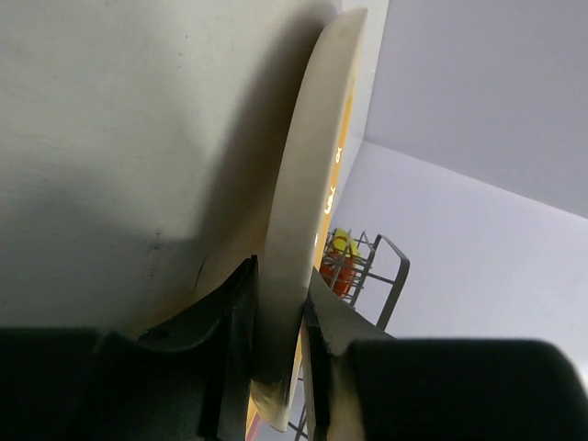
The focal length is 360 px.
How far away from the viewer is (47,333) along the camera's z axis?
1.34 inches

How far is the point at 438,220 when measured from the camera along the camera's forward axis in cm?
91.6

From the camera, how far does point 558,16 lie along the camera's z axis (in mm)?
306

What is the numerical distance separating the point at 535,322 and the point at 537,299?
0.179ft

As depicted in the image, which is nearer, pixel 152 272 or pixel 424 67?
pixel 152 272

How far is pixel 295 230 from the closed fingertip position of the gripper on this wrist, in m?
0.050

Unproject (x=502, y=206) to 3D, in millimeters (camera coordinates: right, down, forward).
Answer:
(522, -41, 890)

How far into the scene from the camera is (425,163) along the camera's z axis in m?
0.914

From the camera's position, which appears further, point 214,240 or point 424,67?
point 424,67

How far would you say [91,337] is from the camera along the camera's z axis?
33 millimetres

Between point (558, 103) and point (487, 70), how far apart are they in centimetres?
9.7

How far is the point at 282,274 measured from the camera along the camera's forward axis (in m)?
0.103

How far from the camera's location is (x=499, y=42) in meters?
0.363

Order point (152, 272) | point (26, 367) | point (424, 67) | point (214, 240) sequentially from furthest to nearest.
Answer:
point (424, 67) → point (214, 240) → point (152, 272) → point (26, 367)

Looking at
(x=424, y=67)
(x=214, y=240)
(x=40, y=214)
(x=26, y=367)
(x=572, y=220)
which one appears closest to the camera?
(x=26, y=367)

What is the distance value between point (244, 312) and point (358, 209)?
879 millimetres

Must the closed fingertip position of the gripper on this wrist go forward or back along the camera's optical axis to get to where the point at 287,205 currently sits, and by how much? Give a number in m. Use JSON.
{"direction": "back", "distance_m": 0.046}

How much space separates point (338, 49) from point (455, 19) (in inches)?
12.60

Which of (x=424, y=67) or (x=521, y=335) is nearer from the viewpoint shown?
(x=424, y=67)

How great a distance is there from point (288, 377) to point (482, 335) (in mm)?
953

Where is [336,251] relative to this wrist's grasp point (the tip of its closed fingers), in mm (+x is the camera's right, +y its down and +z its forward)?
(81, 31, 468)

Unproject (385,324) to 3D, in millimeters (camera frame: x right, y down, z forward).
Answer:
(93, 102, 361)

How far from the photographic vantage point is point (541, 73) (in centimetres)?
38.4

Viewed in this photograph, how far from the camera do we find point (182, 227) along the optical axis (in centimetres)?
10.3

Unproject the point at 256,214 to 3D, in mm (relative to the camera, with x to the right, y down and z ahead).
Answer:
(-18, -4, 176)

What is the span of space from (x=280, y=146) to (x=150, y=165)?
100 millimetres

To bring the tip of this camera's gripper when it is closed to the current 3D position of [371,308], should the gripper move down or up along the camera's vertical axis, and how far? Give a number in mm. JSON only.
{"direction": "down", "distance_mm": 206}
